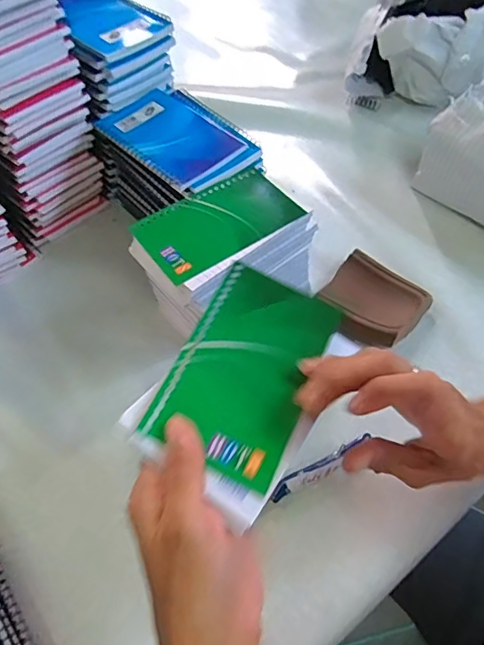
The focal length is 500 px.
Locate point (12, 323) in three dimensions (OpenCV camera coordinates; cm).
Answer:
(-22.6, 0.1, 49.7)

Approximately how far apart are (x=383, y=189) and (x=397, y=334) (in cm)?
22.6

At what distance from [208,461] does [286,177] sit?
409 mm

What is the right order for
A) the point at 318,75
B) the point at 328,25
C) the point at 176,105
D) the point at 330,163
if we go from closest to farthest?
the point at 176,105
the point at 330,163
the point at 318,75
the point at 328,25

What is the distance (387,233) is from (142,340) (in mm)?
288

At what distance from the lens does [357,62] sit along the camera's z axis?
25.01 inches

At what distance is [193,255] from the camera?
0.40 meters

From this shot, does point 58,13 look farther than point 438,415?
Yes

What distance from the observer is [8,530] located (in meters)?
0.37

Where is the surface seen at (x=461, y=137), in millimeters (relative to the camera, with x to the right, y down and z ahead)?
(223, -188, 506)

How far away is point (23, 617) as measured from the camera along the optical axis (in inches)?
13.34

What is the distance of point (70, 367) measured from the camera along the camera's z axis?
463 millimetres

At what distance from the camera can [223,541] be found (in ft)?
0.82

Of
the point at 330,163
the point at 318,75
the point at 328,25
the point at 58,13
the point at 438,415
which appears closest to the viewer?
the point at 438,415

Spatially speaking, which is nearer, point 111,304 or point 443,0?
point 111,304

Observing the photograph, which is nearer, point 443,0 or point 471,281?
point 471,281

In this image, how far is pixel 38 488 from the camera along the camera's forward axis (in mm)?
388

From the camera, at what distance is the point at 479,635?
52.7 cm

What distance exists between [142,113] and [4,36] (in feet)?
0.44

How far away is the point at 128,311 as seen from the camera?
502 mm

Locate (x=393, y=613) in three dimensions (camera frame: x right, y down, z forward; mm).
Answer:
(190, 364, 629)

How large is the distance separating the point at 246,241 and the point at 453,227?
0.28 metres

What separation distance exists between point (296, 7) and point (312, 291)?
635 mm
